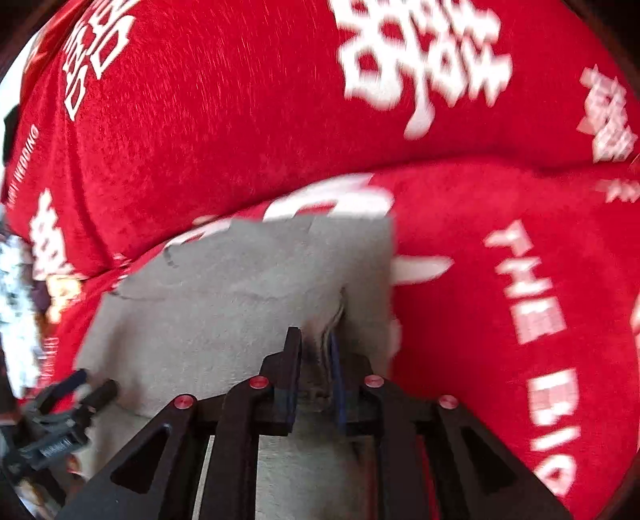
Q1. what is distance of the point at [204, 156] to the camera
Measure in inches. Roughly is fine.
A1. 9 inches

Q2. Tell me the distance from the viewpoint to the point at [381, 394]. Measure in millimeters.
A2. 73 millimeters

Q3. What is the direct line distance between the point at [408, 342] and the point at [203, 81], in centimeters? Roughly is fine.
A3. 29 centimeters

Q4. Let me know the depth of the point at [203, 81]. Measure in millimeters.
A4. 174 millimeters

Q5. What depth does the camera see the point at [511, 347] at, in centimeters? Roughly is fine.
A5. 11 centimeters

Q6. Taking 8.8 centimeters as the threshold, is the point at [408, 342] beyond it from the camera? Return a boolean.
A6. true

